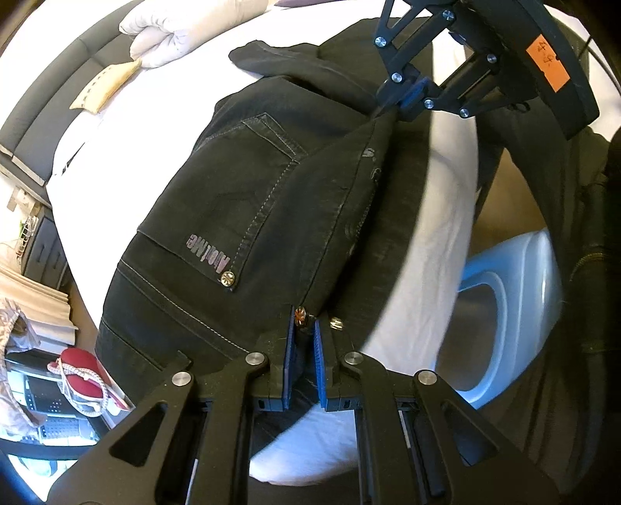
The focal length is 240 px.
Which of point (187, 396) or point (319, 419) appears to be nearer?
point (187, 396)

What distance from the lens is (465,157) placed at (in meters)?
0.174

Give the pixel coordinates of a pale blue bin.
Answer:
(516, 311)

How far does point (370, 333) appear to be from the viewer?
13.9 cm

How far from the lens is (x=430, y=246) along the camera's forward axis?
15.0cm

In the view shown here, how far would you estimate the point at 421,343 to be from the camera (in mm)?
134

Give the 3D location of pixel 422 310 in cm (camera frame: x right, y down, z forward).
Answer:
(7.5, 3.6, 13.8)

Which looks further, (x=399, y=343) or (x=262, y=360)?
(x=399, y=343)

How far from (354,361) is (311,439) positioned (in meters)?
0.093

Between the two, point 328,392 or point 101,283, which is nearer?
point 328,392

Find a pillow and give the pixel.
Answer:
(162, 35)

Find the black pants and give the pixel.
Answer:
[248, 218]

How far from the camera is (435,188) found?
162 mm

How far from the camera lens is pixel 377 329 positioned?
0.457 feet

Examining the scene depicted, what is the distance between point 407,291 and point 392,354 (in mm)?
40

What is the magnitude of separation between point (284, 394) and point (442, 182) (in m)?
0.184

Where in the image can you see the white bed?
[129, 155]

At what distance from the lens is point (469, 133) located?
18.3cm

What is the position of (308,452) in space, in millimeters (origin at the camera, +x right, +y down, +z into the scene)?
(2, 129, 117)

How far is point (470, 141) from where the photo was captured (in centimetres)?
18.0

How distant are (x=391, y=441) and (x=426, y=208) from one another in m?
0.156
